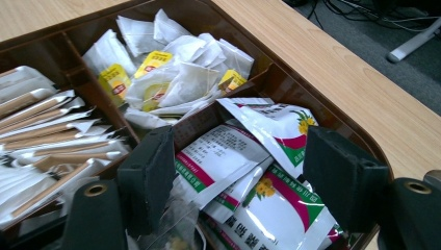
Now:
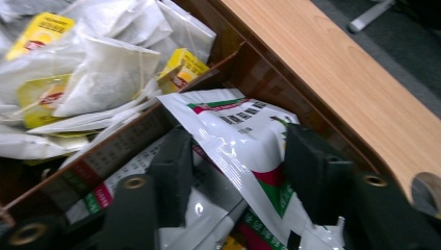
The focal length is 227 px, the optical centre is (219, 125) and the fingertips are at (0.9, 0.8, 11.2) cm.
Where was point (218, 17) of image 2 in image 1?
[256, 49]
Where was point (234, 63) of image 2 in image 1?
[266, 77]
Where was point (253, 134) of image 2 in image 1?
[276, 119]
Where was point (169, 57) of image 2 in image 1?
[222, 75]
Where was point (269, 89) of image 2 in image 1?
[293, 95]
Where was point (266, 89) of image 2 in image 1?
[291, 95]
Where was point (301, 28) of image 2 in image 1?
[321, 56]
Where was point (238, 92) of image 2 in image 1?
[270, 100]
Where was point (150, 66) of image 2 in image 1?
[212, 79]
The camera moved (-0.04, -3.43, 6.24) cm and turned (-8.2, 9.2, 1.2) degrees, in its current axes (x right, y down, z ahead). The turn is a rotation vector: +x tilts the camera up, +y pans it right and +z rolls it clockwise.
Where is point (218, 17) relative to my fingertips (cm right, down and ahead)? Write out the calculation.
In image 1: (256, 49)
Lens distortion: small
Corrected for the turn = (256, 49) rotated by (8.2, -9.2, -1.2) degrees = (218, 12)
Shift in y = 12 - 17 = -5 px, too small to triangulate
Depth: about 12.7 cm
Right of the camera = (x - centre x) * depth / focal length = (218 - 219) * 12.7 / 227 = -0.1 cm
Down from the camera = (y - centre y) * depth / focal length = (17 - 125) * 12.7 / 227 = -6.0 cm
Offset = (right, down, depth) - fingertips = (-0.1, -6.0, 12.7) - (0.9, 0.8, 11.2) = (-1.0, -6.8, 1.5) cm
Would closing now pinch that exact spot? no
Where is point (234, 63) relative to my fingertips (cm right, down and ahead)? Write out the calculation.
In image 1: (266, 77)
Lens distortion: small
Corrected for the turn = (266, 77) rotated by (8.2, -9.2, -1.2) degrees = (229, 42)
Shift in y = 42 - 63 = -21 px
Pixels from centre = 42 - 125 = -83 px
Depth = (focal length * move down - pixels from centre * move ahead) / shift = (227 * (-3.43) - (-83) * 6.24) / (-21) = (-778.61 - (-517.92)) / (-21) = -260.69 / (-21) = 12.4 cm
Right of the camera = (x - centre x) * depth / focal length = (234 - 219) * 12.4 / 227 = 0.8 cm
Down from the camera = (y - centre y) * depth / focal length = (63 - 125) * 12.4 / 227 = -3.4 cm
Offset = (right, down, depth) - fingertips = (0.8, -3.4, 12.4) - (0.9, 0.8, 11.2) = (-0.1, -4.2, 1.2) cm
Would closing now pinch that exact spot? no
